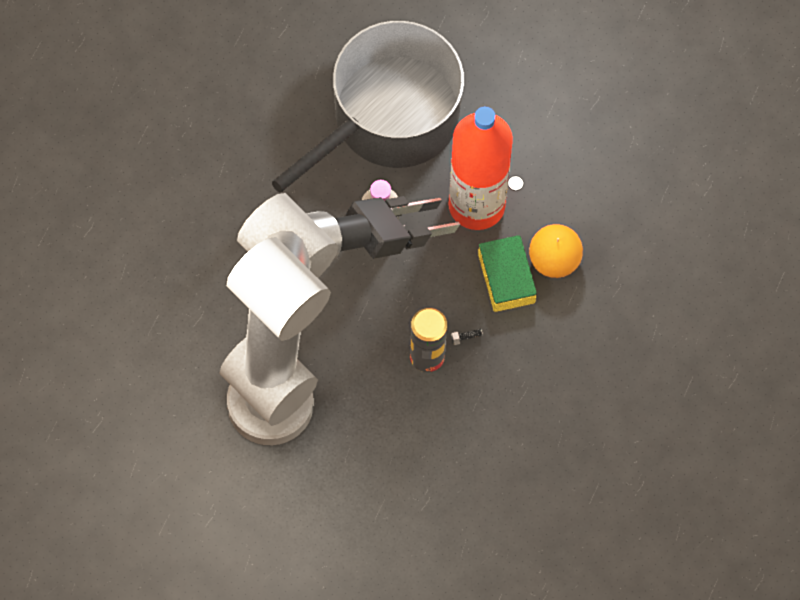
* **direct distance the can at (428,339)–the sponge at (507,273) (feet):** 0.7
* **lens-to-pot at (391,98) distance (feet):** 16.3
* **the can at (428,339) distance from viewpoint (feet):** 15.4
* **the bottle at (480,169) → the pot at (391,98) length (feet):** 1.1
* **distance between pixel (435,151) and pixel (419,30) (feet):** 0.6
* **range to the sponge at (507,273) (feet):** 15.8
* **camera range to pixel (435,151) (feet):** 16.2
* **the bottle at (480,169) distance from lens (feet):** 15.4
